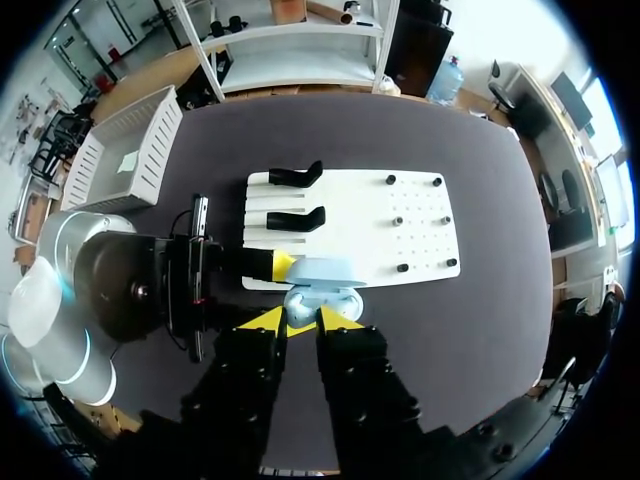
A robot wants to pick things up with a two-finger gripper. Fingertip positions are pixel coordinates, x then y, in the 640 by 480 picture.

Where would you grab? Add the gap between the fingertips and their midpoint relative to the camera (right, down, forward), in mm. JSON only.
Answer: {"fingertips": [[296, 207], [296, 241]], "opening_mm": 43, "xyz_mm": [-13, -11, 257]}

